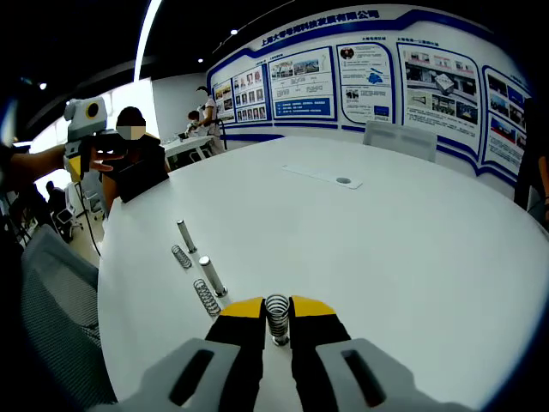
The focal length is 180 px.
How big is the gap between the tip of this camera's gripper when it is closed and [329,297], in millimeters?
81

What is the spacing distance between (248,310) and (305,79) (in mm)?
2695

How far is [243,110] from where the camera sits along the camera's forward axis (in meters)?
3.20

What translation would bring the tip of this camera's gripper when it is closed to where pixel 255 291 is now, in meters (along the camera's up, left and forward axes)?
(-0.029, 0.030, 0.069)

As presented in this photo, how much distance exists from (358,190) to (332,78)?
2138 millimetres

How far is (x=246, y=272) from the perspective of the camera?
8.70 inches

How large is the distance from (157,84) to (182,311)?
514.7cm

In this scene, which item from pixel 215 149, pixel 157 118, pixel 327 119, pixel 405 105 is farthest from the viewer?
pixel 157 118

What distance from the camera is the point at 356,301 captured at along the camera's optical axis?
0.546ft

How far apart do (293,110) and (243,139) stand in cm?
159.2

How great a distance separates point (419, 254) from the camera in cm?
20.4

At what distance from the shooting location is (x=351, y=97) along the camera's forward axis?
1.70 meters

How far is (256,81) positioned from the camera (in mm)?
2592

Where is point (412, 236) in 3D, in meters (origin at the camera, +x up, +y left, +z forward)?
(-0.040, -0.224, 0.239)

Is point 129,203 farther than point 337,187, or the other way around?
point 129,203

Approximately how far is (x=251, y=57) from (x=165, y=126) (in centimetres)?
268.7

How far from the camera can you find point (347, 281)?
0.19m

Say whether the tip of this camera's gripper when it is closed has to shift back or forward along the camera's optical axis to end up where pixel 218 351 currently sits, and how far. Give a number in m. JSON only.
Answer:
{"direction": "back", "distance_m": 0.078}

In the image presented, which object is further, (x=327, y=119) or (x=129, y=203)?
(x=327, y=119)

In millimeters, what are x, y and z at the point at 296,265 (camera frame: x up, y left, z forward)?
(-68, -24, 224)

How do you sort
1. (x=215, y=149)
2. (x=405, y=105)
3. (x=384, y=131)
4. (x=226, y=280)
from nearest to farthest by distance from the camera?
(x=226, y=280), (x=384, y=131), (x=405, y=105), (x=215, y=149)

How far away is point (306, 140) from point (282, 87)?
6.506ft

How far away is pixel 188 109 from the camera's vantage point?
374.4 centimetres

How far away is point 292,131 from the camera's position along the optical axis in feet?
8.61

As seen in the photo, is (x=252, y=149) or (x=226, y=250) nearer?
(x=226, y=250)

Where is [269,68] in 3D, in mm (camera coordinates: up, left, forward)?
(2344, 131, 2253)

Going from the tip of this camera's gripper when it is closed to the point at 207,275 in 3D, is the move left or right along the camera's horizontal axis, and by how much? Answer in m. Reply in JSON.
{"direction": "left", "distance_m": 0.078}
